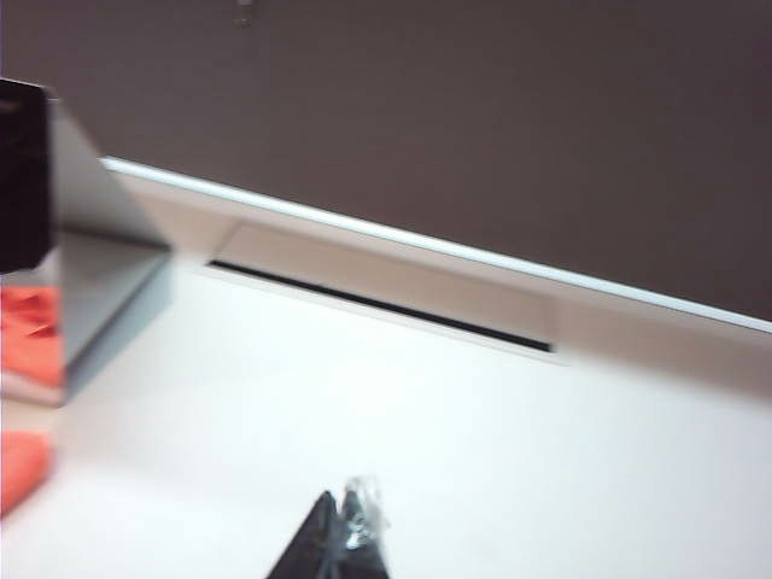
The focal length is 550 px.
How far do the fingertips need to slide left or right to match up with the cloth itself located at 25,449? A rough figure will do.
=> 24 centimetres to the left.
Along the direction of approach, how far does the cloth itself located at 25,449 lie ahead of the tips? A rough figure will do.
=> About 19 centimetres.
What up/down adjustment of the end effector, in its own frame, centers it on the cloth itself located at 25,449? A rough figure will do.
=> 20 centimetres down.
